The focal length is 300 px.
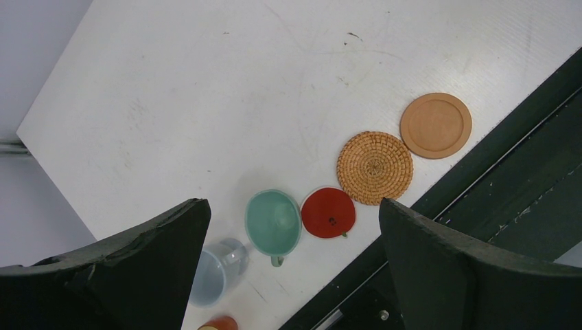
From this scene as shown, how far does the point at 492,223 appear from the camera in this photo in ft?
1.288

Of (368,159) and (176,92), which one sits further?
(176,92)

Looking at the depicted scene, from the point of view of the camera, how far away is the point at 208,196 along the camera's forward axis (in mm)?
524

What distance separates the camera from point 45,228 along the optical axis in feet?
2.024

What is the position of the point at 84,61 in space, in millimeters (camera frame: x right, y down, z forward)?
(-432, -219, 606)

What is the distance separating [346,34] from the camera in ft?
1.453

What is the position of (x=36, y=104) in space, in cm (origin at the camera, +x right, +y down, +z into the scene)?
(-57.5, -14.1, 65.4)

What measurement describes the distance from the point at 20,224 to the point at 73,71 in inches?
12.89

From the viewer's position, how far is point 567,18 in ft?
1.184

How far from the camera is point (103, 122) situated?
59.6cm

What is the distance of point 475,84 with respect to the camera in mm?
393

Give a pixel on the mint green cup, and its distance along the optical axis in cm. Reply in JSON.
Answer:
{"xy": [273, 221], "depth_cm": 47.5}

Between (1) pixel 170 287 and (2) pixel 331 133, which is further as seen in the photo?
(2) pixel 331 133

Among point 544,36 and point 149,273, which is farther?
point 544,36

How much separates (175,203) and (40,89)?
0.423 m

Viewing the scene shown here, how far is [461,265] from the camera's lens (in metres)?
0.075

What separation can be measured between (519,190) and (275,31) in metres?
0.419

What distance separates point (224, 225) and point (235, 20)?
349mm
